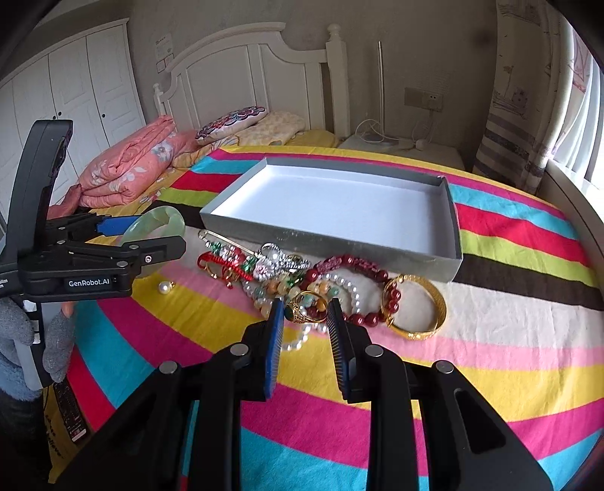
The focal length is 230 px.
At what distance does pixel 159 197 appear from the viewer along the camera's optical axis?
0.40 meters

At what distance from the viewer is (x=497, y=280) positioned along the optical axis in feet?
0.59

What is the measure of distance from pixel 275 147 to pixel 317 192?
0.822ft

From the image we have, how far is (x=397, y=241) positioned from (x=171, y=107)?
1942 millimetres

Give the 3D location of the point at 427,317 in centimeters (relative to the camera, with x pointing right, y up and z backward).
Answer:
(10.4, -5.7, -17.0)

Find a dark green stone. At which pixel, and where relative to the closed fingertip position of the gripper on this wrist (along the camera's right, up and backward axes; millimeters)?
(304, 311), offset (-1, -11, -47)

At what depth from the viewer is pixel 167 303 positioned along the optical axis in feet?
0.69

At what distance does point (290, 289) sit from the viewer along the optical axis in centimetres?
17.8

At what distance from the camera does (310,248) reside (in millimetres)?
228

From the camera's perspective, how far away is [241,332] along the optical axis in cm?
18.1

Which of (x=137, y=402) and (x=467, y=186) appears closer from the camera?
(x=137, y=402)

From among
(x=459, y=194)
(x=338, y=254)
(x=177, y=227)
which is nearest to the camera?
(x=177, y=227)

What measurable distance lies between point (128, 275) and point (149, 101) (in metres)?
2.30

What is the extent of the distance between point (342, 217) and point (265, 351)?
22.1 centimetres

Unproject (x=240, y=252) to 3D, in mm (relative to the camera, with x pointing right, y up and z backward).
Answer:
(-55, -2, -198)

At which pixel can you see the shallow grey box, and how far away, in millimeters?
[340, 242], 206 millimeters

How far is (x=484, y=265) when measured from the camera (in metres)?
0.20

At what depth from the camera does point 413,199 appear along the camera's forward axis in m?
0.29

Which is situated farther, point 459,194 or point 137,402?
point 459,194
